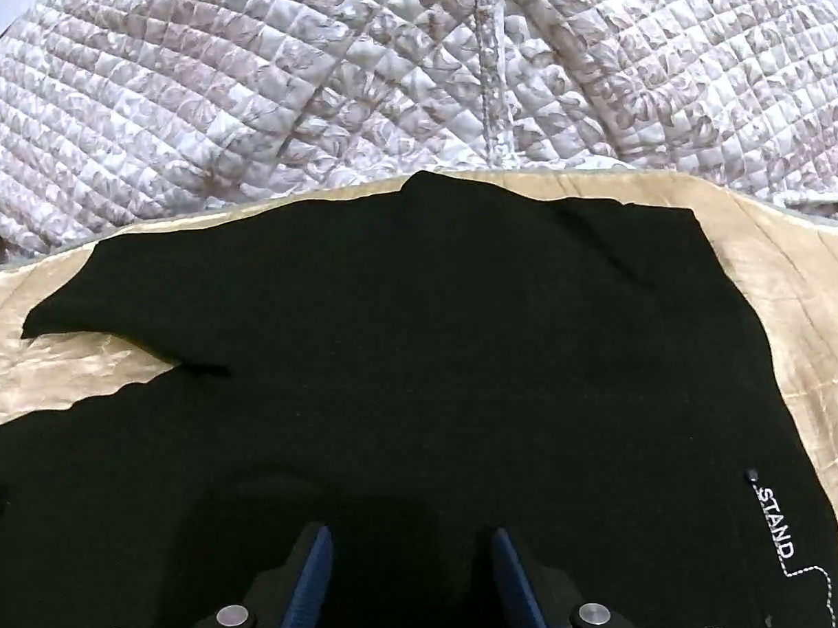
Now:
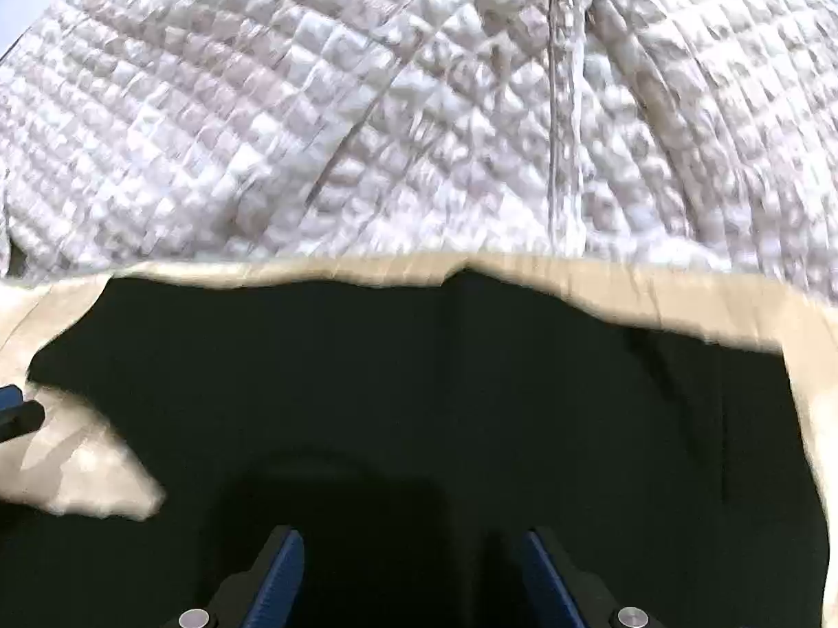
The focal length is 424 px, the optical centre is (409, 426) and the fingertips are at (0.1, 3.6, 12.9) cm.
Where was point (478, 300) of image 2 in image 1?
[433, 201]
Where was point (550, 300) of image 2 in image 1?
[491, 189]
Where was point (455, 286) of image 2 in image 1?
[412, 188]
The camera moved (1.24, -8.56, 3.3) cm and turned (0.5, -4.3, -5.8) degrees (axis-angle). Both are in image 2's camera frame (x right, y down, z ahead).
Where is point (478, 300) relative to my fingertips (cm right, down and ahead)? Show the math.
In image 1: (433, 201)
Lens distortion: too large to triangulate
Depth ≈ 21.9 cm
Right of the camera ≈ 3.7 cm
Down from the camera ≈ -6.8 cm
Offset = (right, down, depth) - fingertips = (3.7, -6.8, 21.9) - (0.1, 3.6, 12.9) = (3.6, -10.4, 9.0) cm
Would closing now pinch that exact spot? no
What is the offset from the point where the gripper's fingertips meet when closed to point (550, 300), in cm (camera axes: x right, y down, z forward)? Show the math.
In image 1: (491, 189)
Lens distortion: too large to triangulate
Depth ≈ 21.1 cm
Right of the camera ≈ 7.5 cm
Down from the camera ≈ -6.8 cm
Offset = (right, down, depth) - fingertips = (7.5, -6.8, 21.1) - (0.1, 3.6, 12.9) = (7.4, -10.4, 8.2) cm
Would closing now pinch that exact spot? no
